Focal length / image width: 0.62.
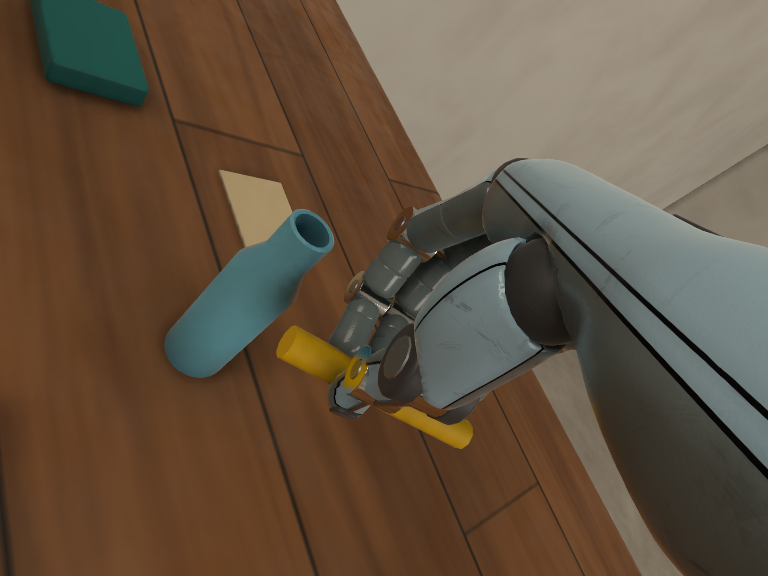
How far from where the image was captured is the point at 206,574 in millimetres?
211

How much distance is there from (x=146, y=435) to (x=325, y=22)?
1.977 ft

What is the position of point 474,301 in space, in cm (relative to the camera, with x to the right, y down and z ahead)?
(2.1, 0.3, 11.1)

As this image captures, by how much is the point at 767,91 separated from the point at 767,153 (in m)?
1.037

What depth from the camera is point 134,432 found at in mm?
222

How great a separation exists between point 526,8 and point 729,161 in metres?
2.785

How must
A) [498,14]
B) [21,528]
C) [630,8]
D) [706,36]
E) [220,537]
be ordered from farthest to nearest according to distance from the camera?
[706,36] → [630,8] → [498,14] → [220,537] → [21,528]

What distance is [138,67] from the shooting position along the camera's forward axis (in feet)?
1.073

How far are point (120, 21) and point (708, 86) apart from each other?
8.553 ft

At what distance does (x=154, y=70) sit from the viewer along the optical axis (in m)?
0.365

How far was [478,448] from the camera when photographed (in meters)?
0.387

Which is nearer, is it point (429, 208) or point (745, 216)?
point (429, 208)

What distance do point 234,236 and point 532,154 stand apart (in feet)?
6.634

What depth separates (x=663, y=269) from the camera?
0.072 metres

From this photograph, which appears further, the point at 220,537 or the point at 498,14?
the point at 498,14

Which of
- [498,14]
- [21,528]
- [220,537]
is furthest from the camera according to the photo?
[498,14]

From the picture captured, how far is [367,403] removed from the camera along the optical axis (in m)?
0.170

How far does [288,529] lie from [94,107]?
0.278m

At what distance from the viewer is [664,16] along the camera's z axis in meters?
1.633

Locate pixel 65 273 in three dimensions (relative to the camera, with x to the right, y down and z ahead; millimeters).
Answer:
(-156, -7, 239)

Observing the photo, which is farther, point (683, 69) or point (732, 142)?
point (732, 142)

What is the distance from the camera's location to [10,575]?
0.170 metres

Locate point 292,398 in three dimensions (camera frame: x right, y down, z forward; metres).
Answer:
(-0.055, 0.066, 0.291)
